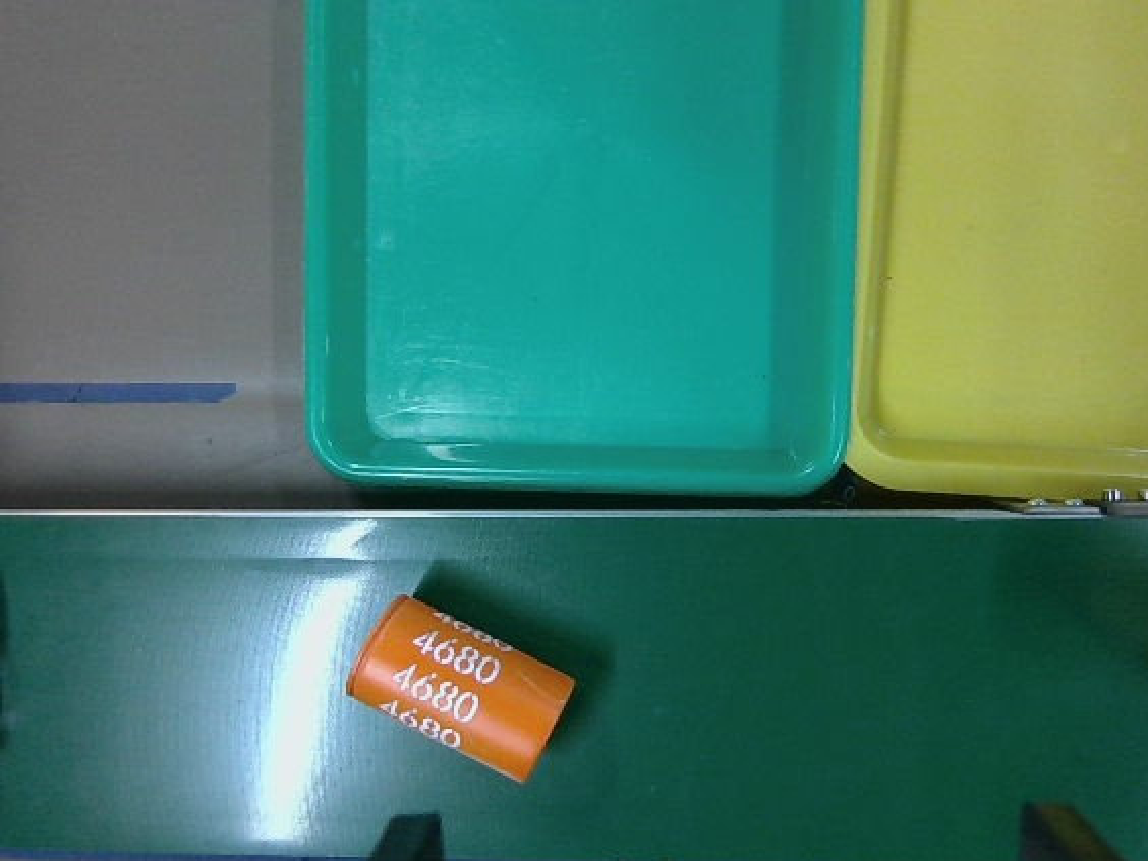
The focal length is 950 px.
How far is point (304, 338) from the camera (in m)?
0.441
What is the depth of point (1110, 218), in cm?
44.3
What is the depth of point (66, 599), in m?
0.405
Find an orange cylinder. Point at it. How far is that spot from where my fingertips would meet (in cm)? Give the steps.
Where the fingertips would meet: at (725, 829), depth ≈ 16.0 cm
Orange cylinder: at (440, 676), depth ≈ 37.6 cm
Ahead = object depth − fingertip depth = 37.6 − 16.0 = 21.6 cm
Right of the fingertips ≈ -9.7 cm
Down from the fingertips ≈ 1.7 cm
Total distance = √(ahead² + right² + down²) = √(21.6² + (-9.7)² + 1.7²) = 23.7 cm
